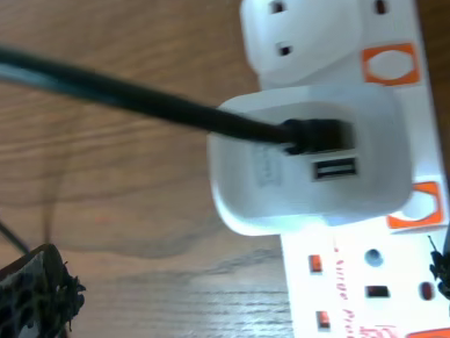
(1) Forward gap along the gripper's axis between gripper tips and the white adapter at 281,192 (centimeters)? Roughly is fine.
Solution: 3
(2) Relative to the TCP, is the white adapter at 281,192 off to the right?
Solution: Yes
